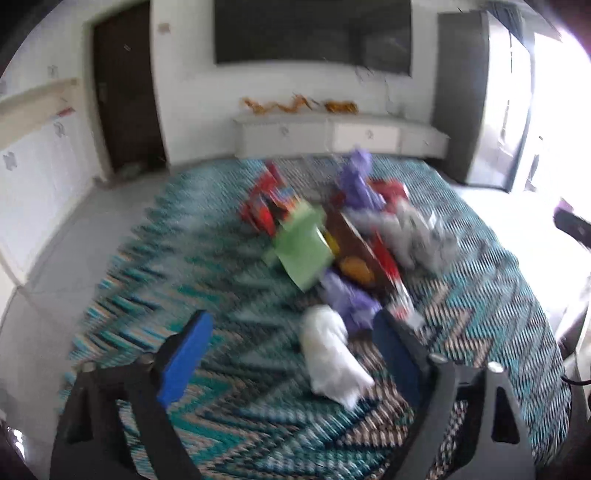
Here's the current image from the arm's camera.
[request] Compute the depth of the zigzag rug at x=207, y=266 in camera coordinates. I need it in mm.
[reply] 220 mm
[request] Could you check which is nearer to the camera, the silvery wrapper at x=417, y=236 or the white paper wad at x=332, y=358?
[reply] the white paper wad
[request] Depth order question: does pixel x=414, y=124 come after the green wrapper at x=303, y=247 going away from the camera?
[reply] yes
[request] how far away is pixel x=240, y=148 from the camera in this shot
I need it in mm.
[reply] 1373 mm
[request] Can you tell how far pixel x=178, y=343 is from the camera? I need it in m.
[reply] 0.074 m
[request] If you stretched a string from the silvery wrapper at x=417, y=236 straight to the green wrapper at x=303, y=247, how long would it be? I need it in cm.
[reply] 12.0 cm
